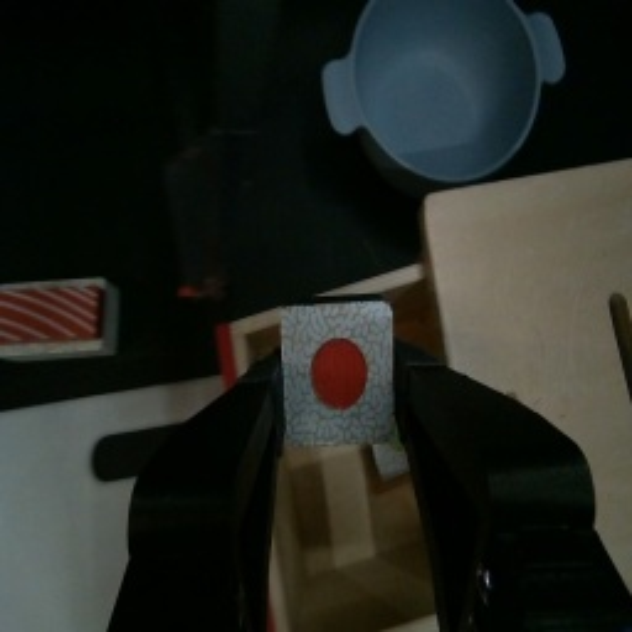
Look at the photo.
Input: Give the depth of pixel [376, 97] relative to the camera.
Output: 27.0 centimetres
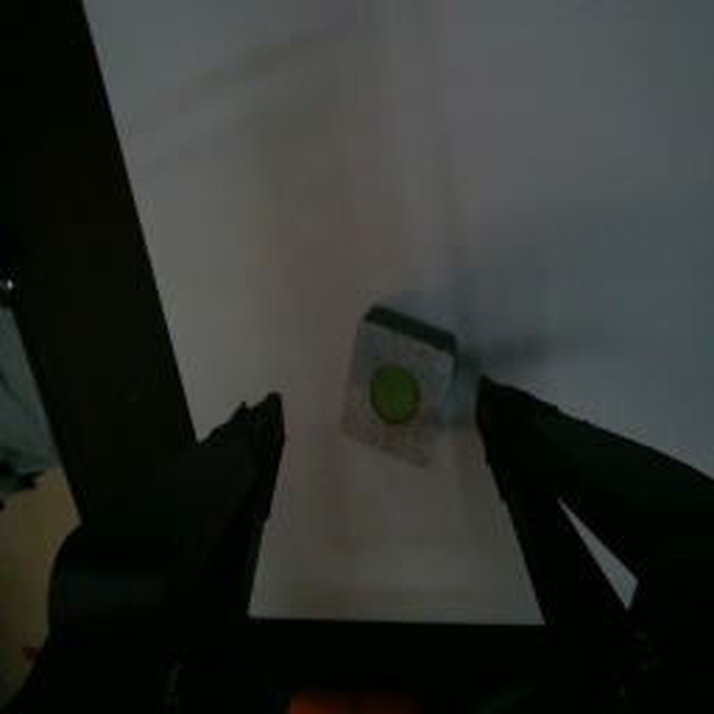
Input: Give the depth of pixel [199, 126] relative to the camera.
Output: 17.8 centimetres
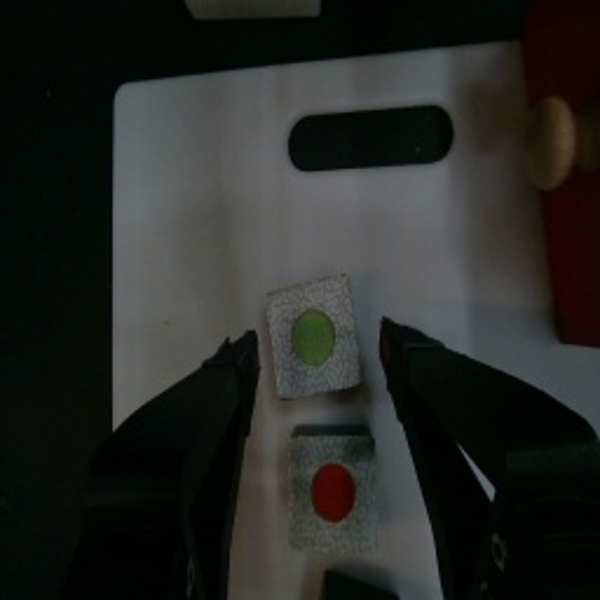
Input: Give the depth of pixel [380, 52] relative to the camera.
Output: 18.1 centimetres
